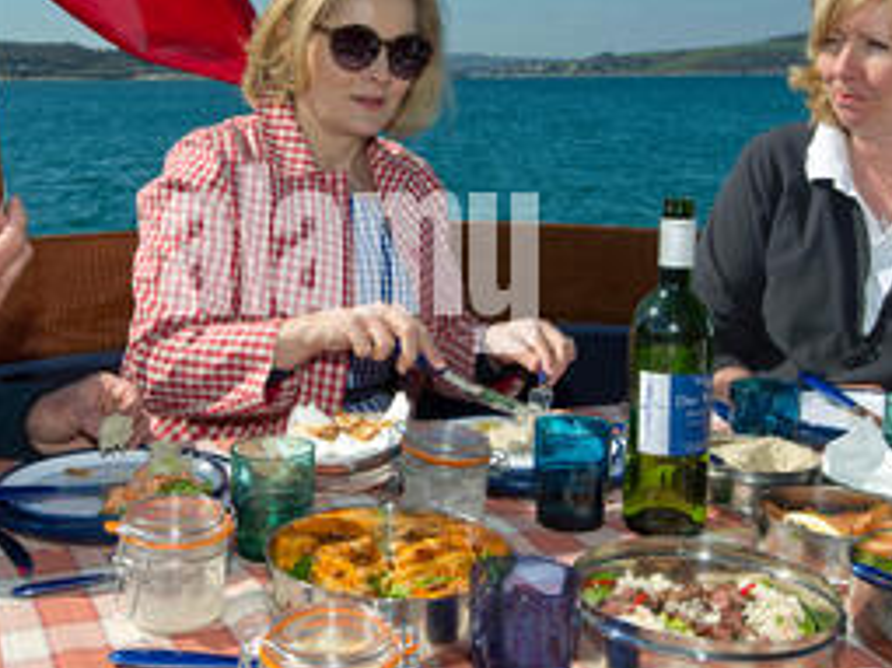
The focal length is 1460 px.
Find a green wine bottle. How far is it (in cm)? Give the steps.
Pixel: (669, 393)
Edges: (662, 533), (676, 201)
Span in the image = sqrt((676 - 662)^2 + (533 - 201)^2) = 332 px
Physical span: about 29.3 cm
Distance = focal length * physical span / span in the image = 1460 * 29.3 / 332 = 128.8 cm
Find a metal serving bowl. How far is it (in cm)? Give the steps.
Pixel: (708, 659)
Edges: (582, 606), (834, 666)
Span in the image = sqrt((834 - 582)^2 + (666 - 606)^2) = 259 px
Physical span: about 17.4 cm
Distance = focal length * physical span / span in the image = 1460 * 17.4 / 259 = 98.1 cm
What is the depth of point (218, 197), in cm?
198.6
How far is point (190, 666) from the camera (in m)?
1.04
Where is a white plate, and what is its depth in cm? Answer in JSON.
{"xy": [85, 491], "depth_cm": 134.7}
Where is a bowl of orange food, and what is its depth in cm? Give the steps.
Pixel: (386, 568)
Edges: (267, 550), (508, 554)
Span in the image = sqrt((508 - 267)^2 + (554 - 550)^2) = 241 px
Physical span: about 18.5 cm
Distance = focal length * physical span / span in the image = 1460 * 18.5 / 241 = 112.1 cm
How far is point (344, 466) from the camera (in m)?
1.40
